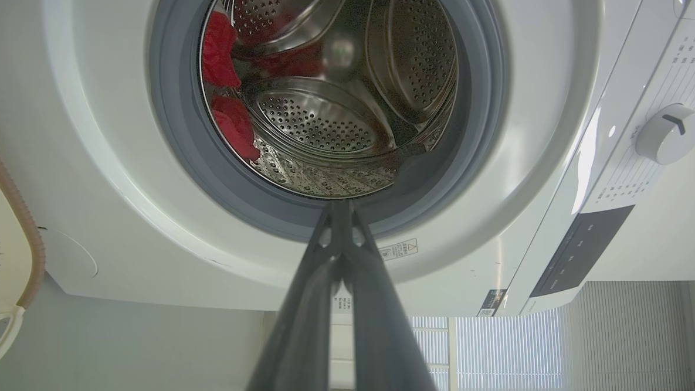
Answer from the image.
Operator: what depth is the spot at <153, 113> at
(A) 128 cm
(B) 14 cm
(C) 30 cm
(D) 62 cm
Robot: (C) 30 cm
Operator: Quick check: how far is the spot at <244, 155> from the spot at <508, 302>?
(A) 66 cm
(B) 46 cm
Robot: (B) 46 cm
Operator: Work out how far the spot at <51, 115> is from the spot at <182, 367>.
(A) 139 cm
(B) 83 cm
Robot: (B) 83 cm
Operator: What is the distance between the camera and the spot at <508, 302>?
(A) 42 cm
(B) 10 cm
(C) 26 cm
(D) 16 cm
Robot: (A) 42 cm
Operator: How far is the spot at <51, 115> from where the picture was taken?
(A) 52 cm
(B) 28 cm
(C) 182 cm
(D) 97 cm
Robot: (B) 28 cm
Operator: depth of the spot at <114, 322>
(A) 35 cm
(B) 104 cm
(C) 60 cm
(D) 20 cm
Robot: (C) 60 cm
